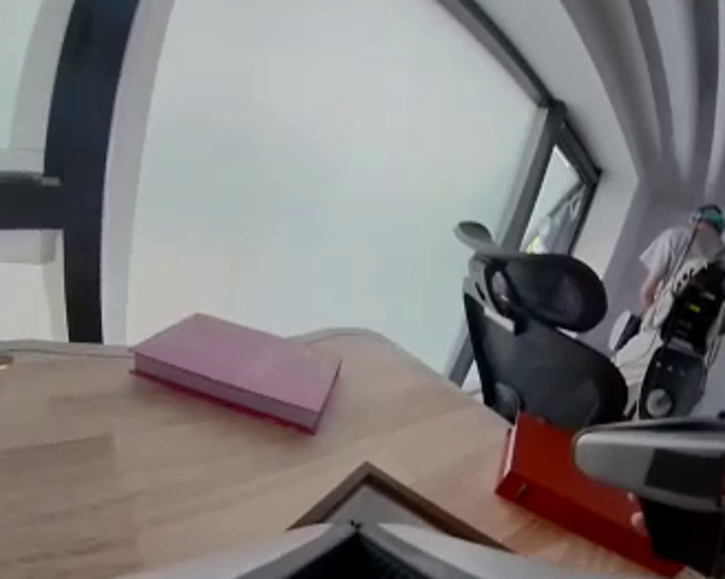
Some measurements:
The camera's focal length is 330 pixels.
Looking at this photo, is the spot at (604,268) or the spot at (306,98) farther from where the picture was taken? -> spot at (604,268)
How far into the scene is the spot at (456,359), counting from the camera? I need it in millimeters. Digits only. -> 1843
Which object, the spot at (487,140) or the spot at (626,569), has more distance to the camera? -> spot at (487,140)
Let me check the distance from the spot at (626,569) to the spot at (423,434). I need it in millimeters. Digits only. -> 285
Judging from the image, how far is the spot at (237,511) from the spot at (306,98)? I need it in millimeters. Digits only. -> 933
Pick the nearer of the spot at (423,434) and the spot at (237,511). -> spot at (237,511)
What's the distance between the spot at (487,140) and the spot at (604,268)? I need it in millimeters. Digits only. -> 1366
